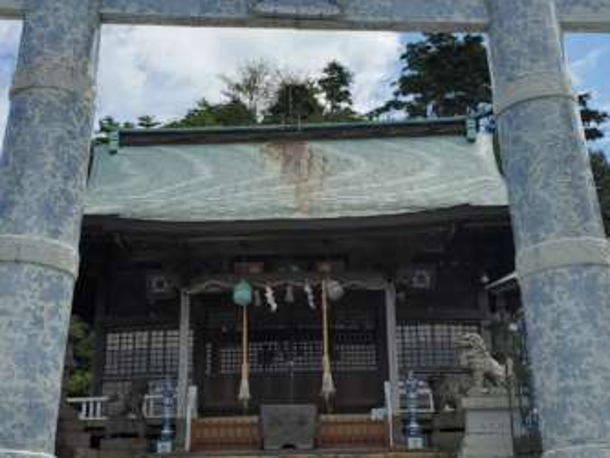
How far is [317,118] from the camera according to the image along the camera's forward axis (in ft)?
137

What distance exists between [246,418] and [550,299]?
11.9 metres

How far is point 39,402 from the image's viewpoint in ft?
18.1

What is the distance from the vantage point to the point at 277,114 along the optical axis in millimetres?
42442

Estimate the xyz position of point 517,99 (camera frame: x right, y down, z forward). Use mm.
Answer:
(1665, -1016, 6396)

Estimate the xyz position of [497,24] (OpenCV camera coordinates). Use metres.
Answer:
(1.58, -1.68, 6.67)

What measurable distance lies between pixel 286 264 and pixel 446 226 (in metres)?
4.00

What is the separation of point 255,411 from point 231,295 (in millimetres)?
2750

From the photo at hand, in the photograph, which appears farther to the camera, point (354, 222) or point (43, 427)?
point (354, 222)

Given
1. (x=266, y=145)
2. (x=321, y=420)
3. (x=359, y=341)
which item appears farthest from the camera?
(x=266, y=145)

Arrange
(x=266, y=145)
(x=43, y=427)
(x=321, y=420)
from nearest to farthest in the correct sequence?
(x=43, y=427) < (x=321, y=420) < (x=266, y=145)

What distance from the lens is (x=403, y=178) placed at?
838 inches

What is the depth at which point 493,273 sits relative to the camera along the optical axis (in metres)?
20.1

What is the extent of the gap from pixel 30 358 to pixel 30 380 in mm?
149

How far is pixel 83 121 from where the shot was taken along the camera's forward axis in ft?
20.2

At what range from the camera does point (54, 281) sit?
5778 mm

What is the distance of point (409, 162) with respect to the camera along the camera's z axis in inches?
873

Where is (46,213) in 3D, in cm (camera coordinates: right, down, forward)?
(-186, -11, 584)

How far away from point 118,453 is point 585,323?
41.1 feet

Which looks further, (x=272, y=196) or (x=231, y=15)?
(x=272, y=196)

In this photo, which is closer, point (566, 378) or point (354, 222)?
point (566, 378)

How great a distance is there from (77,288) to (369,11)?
15972mm

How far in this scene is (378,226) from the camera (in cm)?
1774
